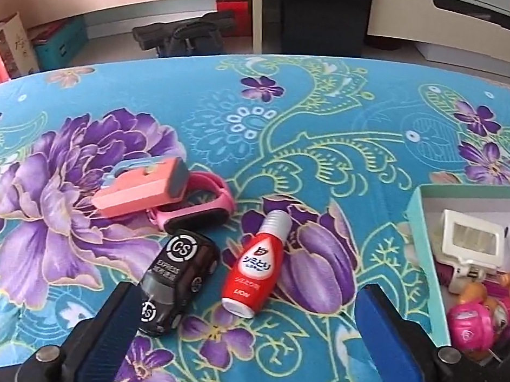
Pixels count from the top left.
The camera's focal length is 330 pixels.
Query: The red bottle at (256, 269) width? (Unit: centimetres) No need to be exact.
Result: Close to 3 centimetres.
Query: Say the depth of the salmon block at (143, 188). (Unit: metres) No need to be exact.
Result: That's 0.21 metres.
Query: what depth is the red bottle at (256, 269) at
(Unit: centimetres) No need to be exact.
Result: Somewhere near 19 centimetres.
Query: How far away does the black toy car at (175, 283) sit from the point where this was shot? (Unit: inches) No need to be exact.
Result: Close to 7 inches.
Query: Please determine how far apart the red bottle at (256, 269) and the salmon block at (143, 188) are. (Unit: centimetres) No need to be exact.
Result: ~9 centimetres
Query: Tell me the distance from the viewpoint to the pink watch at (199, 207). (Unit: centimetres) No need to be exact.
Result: Maybe 22 centimetres.
